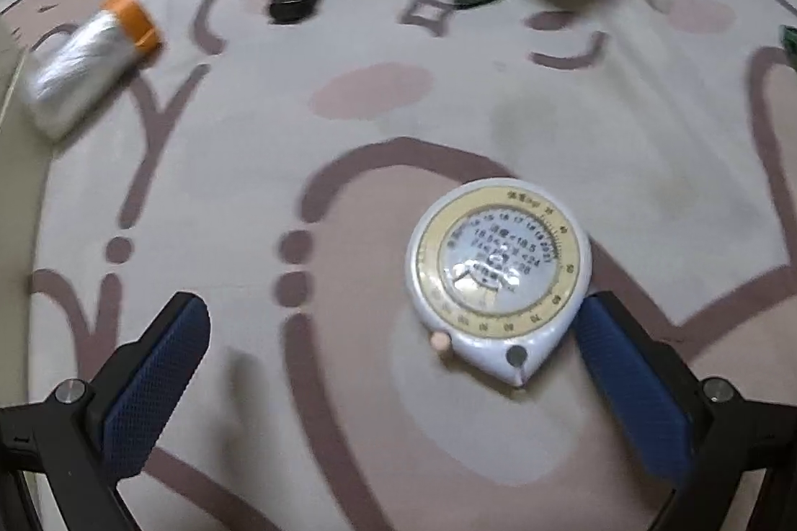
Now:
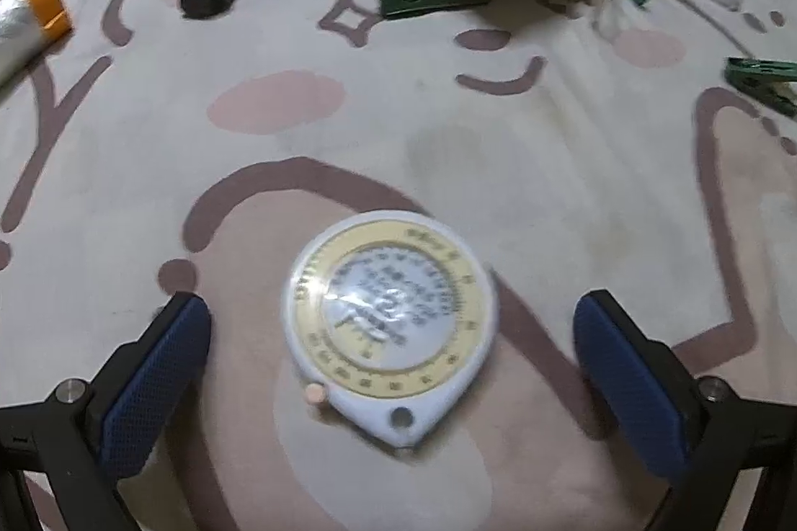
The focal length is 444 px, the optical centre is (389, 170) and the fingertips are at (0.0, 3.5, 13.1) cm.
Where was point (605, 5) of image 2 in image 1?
out of view
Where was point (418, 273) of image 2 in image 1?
[521, 228]
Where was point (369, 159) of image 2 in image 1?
[461, 134]
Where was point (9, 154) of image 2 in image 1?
[117, 159]
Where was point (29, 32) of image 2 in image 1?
[122, 50]
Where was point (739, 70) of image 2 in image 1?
[784, 36]
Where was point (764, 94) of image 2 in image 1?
out of view
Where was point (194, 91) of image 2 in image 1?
[293, 88]
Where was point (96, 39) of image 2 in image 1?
[189, 50]
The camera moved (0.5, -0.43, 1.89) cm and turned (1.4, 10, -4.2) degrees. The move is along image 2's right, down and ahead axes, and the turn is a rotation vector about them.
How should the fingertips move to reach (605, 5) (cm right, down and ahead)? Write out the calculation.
In image 1: out of view, so can't triangulate
Depth ≈ 19.2 cm
Right of the camera ≈ 10.8 cm
Down from the camera ≈ -8.3 cm
Offset = (right, down, depth) - fingertips = (10.8, -8.3, 19.2) - (0.0, 3.5, 13.1) = (10.8, -11.8, 6.1) cm
Between the fingers? no
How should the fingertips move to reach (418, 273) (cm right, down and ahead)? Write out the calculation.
In image 1: (521, 228)
Lens distortion: small
Corrected for the turn = (521, 228) rotated by (-1.4, -10, 4.2) degrees = (436, 243)
Disparity in y = 243 - 273 = -30 px
Pixels from centre = 243 - 170 = 73 px
Depth = (focal length * move down - pixels from centre * move ahead) / disparity = (444 * (-0.43) - 73 * 1.89) / (-30) = (-190.92 - 137.97) / (-30) = -328.89 / (-30) = 11.0 cm
Right of the camera = (x - centre x) * depth / focal length = (418 - 389) * 11.0 / 444 = 0.7 cm
Down from the camera = (y - centre y) * depth / focal length = (273 - 170) * 11.0 / 444 = 2.6 cm
Offset = (right, down, depth) - fingertips = (0.7, 2.6, 11.0) - (0.0, 3.5, 13.1) = (0.7, -0.9, -2.1) cm
Between the fingers? maybe
